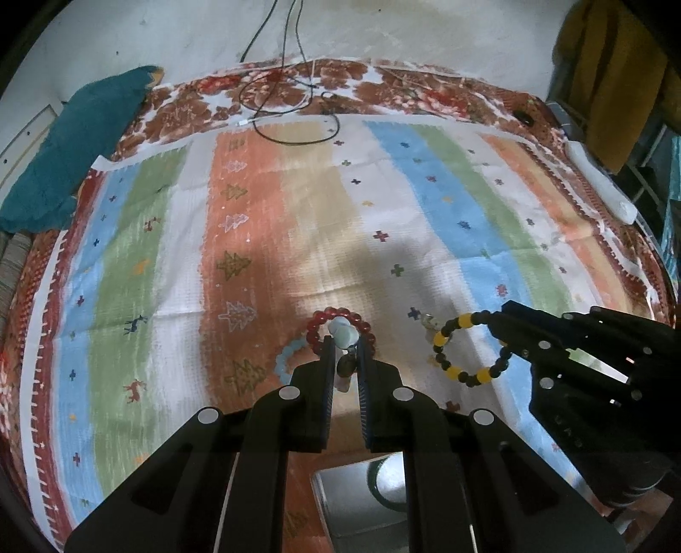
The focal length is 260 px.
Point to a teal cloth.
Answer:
(72, 149)

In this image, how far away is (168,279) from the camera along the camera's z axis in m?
0.267

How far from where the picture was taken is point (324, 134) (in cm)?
45.7

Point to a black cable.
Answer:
[293, 106]

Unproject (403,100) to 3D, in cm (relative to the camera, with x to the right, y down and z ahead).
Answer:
(16.6, -51.1, 60.0)

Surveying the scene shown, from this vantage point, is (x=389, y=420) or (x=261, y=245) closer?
(x=389, y=420)

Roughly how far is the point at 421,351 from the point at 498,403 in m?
0.112

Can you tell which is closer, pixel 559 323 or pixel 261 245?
pixel 559 323

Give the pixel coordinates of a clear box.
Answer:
[361, 502]

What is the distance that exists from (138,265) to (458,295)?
1.374ft

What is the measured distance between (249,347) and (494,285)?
31.0cm

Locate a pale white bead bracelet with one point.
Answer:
[342,333]

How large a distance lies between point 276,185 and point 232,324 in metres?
0.221

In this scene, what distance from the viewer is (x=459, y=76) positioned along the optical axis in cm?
69.2

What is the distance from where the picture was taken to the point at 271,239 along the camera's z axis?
1.034 ft

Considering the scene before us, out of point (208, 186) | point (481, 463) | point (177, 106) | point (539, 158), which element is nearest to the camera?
point (481, 463)

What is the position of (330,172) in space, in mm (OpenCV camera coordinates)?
(-24, -173, 394)

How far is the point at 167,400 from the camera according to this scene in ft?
0.649

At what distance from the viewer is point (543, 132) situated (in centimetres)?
66.4

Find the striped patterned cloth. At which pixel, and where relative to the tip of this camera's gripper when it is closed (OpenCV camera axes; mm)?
(298,212), offset (-63, -126, 211)

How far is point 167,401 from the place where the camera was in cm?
19.7

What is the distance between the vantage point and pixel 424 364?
0.254 metres
